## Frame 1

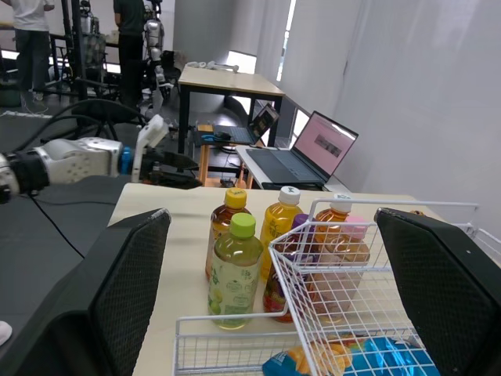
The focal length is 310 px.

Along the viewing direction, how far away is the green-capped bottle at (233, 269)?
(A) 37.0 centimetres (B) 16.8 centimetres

A

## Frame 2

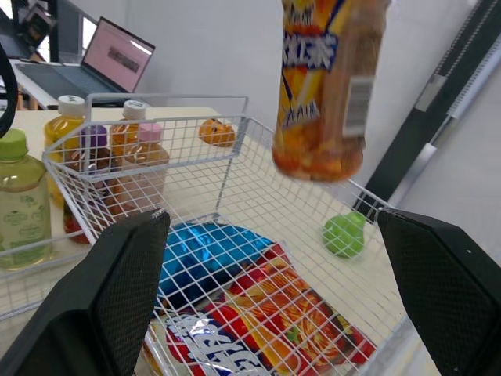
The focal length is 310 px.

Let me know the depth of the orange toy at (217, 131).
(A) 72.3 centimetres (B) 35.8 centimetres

A

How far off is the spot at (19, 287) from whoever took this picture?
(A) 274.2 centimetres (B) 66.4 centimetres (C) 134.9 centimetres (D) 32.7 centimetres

D

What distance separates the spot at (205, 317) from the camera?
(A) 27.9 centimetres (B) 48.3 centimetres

A

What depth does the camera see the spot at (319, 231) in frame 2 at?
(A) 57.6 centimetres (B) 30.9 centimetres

A

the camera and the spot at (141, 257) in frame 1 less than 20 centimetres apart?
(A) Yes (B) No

A

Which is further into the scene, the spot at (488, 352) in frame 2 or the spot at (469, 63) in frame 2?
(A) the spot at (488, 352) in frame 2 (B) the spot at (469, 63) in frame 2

B

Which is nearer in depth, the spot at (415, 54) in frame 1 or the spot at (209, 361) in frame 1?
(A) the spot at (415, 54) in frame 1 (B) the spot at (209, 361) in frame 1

B

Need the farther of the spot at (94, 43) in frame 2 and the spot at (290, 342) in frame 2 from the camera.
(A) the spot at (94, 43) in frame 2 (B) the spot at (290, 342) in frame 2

A

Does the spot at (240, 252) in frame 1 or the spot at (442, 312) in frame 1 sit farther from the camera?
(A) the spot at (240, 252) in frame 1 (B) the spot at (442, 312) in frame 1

A

